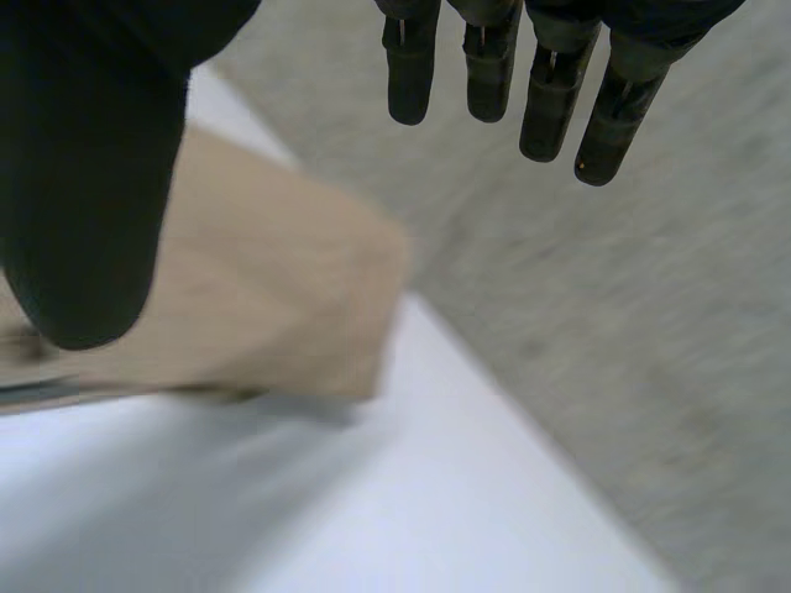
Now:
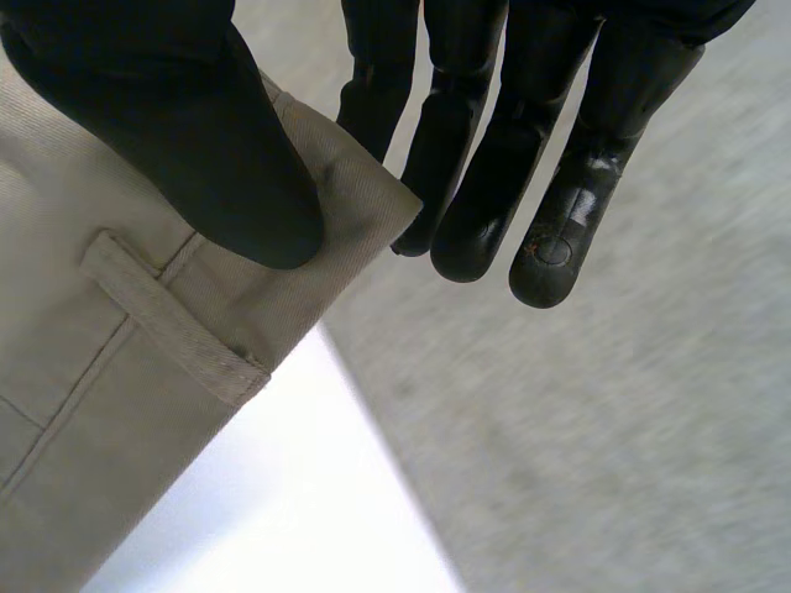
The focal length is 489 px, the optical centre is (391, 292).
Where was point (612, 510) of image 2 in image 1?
out of view
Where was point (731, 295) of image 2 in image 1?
out of view
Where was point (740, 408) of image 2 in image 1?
out of view
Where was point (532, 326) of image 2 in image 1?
[675, 242]
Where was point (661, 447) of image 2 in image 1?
out of view
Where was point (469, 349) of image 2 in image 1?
[602, 285]
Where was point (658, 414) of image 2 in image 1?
out of view
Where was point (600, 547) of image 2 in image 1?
out of view
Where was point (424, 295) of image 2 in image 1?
[535, 238]
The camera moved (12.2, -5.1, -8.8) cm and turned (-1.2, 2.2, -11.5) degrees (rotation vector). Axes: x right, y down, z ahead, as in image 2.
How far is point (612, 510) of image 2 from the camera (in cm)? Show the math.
In image 1: out of view, so can't triangulate
Estimated depth ≈ 61.4 cm
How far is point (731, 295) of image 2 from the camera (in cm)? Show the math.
In image 1: out of view, so can't triangulate
Estimated depth ≈ 56.9 cm
